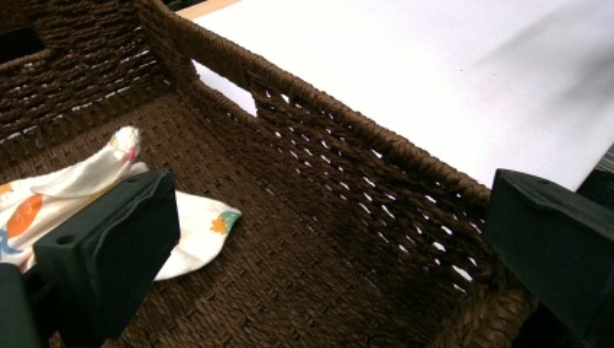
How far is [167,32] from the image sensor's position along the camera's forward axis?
0.713 ft

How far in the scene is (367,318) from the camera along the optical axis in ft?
0.611

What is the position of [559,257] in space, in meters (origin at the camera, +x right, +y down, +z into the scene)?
(0.054, 0.018, 0.066)

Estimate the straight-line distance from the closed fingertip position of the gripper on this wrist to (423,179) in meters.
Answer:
0.035

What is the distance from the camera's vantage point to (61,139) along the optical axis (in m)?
0.299

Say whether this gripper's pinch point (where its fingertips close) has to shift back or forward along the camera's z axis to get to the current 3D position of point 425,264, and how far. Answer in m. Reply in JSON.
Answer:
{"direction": "forward", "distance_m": 0.033}

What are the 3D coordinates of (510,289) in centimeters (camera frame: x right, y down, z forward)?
(5.7, 3.2, 8.7)

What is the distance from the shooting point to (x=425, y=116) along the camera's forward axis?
30.0 centimetres

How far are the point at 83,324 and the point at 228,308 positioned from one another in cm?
14.3

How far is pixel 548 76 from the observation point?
33.4 cm

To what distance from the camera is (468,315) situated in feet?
0.385

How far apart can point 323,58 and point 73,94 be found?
26.8 cm

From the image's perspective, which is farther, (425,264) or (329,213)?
(329,213)

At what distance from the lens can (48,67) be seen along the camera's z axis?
0.943 ft

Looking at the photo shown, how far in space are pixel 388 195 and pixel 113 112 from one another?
30.7cm

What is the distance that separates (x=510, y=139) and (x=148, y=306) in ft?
1.024

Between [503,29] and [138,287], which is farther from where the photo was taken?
[503,29]

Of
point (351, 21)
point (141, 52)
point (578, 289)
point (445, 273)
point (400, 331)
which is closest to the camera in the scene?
point (578, 289)

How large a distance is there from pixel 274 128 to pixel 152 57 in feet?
0.792

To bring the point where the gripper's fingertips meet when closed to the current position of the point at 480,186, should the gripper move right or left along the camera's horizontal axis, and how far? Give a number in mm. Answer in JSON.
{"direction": "right", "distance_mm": 41}

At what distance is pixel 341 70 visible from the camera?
356mm

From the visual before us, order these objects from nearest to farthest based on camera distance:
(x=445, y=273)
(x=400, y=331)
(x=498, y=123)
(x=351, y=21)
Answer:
1. (x=445, y=273)
2. (x=400, y=331)
3. (x=498, y=123)
4. (x=351, y=21)

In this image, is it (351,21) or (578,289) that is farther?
(351,21)

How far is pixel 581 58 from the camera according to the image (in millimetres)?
352

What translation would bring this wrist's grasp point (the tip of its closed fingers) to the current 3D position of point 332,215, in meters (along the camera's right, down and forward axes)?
(0.006, 0.018, 0.084)

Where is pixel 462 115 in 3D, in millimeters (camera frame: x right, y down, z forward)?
(149, -56, 299)

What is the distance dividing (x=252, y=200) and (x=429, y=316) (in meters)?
0.143
